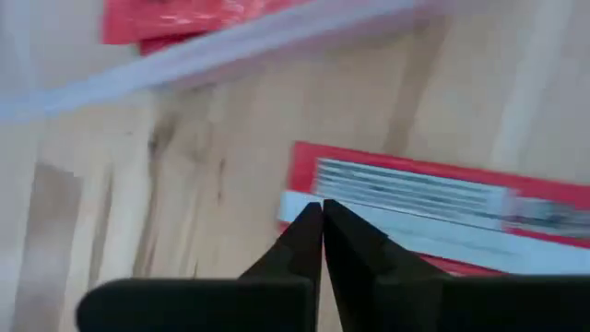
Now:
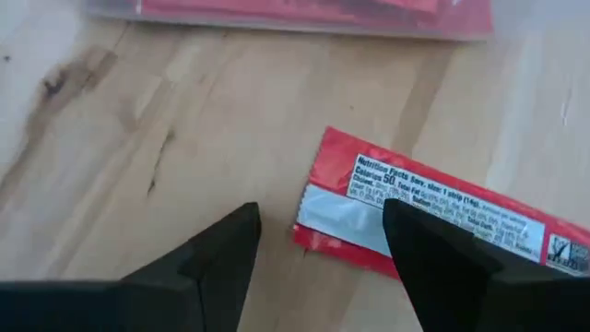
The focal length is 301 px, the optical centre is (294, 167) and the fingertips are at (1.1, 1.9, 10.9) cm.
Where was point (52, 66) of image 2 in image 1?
[149, 131]
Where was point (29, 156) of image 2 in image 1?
[155, 189]
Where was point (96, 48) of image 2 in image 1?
[166, 111]
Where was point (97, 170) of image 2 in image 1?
[188, 192]
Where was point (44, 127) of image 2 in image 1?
[156, 170]
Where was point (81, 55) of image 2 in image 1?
[159, 118]
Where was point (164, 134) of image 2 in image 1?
[218, 162]
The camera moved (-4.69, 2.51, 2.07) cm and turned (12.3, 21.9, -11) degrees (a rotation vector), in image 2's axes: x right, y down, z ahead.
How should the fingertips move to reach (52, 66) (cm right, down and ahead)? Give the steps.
Match in image 1: (149, 131)
Lens distortion: small
Without the rotation = (149, 131) rotated by (-12.3, -21.9, 11) degrees = (-23, 146)
Disparity in y = 146 − 66 = 80 px
Pixels from centre = 146 − 167 = -21 px
Depth = (focal length × move down − pixels from centre × move ahead) ÷ disparity = (301 × 2.51 − (-21) × 2.07) ÷ 80 = (755.51 − (-43.47)) ÷ 80 = 798.98 ÷ 80 = 10.0 cm
Right of the camera ≈ -8.2 cm
Down from the camera ≈ -3.4 cm
Offset = (right, down, depth) − fingertips = (-8.2, -3.4, 10.0) − (1.1, 1.9, 10.9) = (-9.3, -5.3, -0.9) cm
If I closed now, would that point be between the fingertips? no
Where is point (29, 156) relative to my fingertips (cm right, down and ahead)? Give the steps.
Match in image 1: (155, 189)
Lens distortion: small
Without the rotation = (155, 189) rotated by (-12.3, -21.9, 11) degrees = (-45, 224)
Disparity in x = -45 − 29 = -74 px
Pixels from centre = -45 − 294 = -339 px
Depth = (focal length × move right − pixels from centre × move ahead) ÷ disparity = (301 × (-4.69) − (-339) × 2.07) ÷ (-74) = (-1411.69 − (-701.73)) ÷ (-74) = -709.96 ÷ (-74) = 9.6 cm
Right of the camera ≈ -8.6 cm
Down from the camera ≈ -0.4 cm
Offset = (right, down, depth) − fingertips = (-8.6, -0.4, 9.6) − (1.1, 1.9, 10.9) = (-9.7, -2.3, -1.3) cm
If I closed now, would that point be between the fingertips? no
